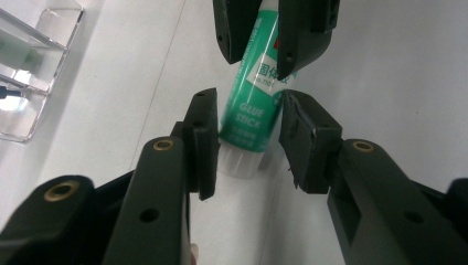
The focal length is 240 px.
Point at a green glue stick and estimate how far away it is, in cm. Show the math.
Pixel: (252, 108)
Opposite edges: (235, 81), (281, 97)
Size in pixels = √((281 − 235)² + (97 − 81)²) = 49 px
Actual size ≈ 2.1 cm
Distance from the camera = focal length × actual size ÷ size in pixels = 240 × 2.1 ÷ 49 = 10.3 cm
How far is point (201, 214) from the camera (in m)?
0.130
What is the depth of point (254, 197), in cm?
12.4
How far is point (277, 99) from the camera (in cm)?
10.1
